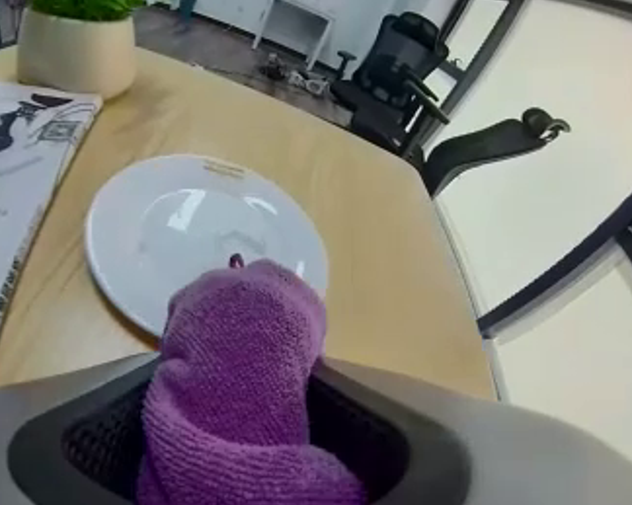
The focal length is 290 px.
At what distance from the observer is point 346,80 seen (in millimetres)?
1982

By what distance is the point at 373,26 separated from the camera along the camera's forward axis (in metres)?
3.26

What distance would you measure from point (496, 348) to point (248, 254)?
1.70 metres

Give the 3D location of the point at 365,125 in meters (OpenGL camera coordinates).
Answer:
(0.259, 0.603, -1.381)

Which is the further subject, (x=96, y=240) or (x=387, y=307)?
(x=387, y=307)

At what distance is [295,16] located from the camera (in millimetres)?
3199

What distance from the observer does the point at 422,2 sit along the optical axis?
2457mm

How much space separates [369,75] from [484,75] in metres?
0.91

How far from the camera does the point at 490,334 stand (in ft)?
4.87

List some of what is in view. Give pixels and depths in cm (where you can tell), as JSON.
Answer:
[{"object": "plate", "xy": [192, 236], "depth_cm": 16.6}, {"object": "cloth", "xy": [238, 412]}]

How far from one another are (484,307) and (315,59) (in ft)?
10.93

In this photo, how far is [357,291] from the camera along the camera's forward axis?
0.22 metres

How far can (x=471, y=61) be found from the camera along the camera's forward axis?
80.97 inches

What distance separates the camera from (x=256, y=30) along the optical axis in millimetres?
3237

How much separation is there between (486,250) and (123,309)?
1849 mm

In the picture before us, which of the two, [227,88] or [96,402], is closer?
[96,402]

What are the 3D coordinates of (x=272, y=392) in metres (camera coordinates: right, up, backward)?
(-0.009, -0.034, -0.070)

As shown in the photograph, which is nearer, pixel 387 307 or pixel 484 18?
pixel 387 307
